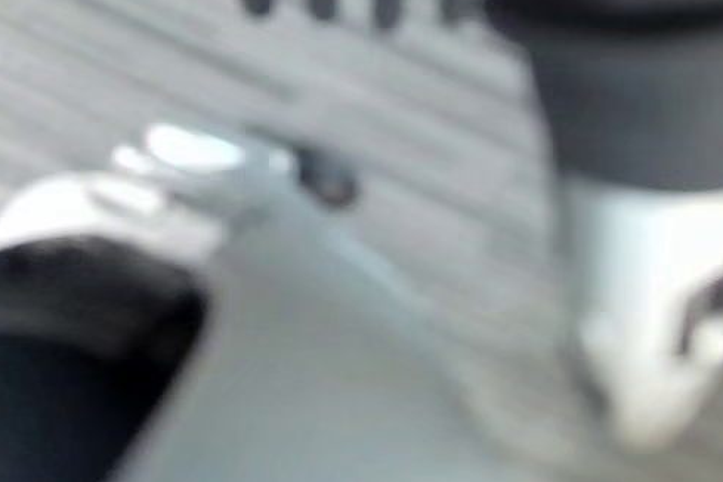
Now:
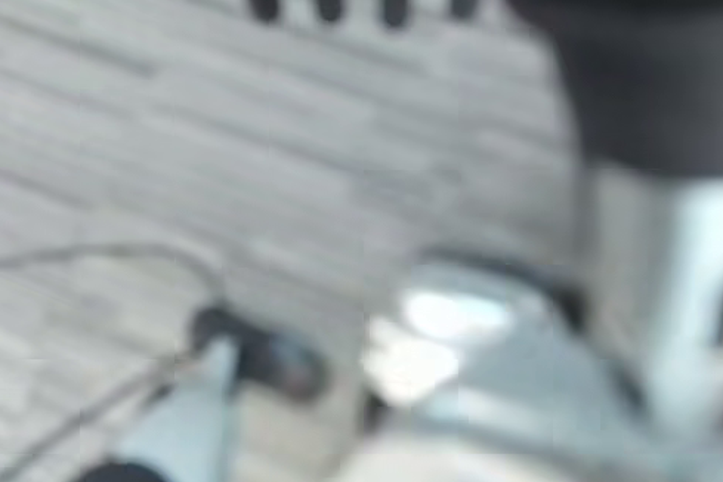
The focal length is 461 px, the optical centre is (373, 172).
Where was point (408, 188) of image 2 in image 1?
[536, 238]
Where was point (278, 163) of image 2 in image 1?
[412, 201]
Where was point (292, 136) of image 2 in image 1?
[429, 177]
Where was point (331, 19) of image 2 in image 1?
on the gripper
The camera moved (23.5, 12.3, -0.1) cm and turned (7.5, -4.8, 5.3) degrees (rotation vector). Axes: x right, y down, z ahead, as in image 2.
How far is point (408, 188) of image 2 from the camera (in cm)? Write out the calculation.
Same point in image 1: (536, 238)
Lens distortion: small
With the camera's turn undone = (536, 238) rotated by (-7.5, 4.8, -5.3) degrees = (595, 286)
Disparity in x = 595 - 408 = 187 px
Pixels from centre = 595 - 373 = 222 px
Depth = (focal length · move right - pixels from centre · move ahead) / disparity = (461 · 23.5 - 222 · (-0.1)) / 187 = (10833.5 - (-22.2)) / 187 = 10855.7 / 187 = 58.1 cm
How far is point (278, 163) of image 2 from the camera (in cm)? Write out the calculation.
Same point in image 1: (412, 201)
Lens distortion: small
With the camera's turn undone = (412, 201) rotated by (-7.5, 4.8, -5.3) degrees = (458, 257)
Disparity in x = 458 - 278 = 180 px
Pixels from centre = 458 - 373 = 85 px
Depth = (focal length · move right - pixels from centre · move ahead) / disparity = (461 · 23.5 - 85 · (-0.1)) / 180 = (10833.5 - (-8.5)) / 180 = 10842 / 180 = 60.2 cm
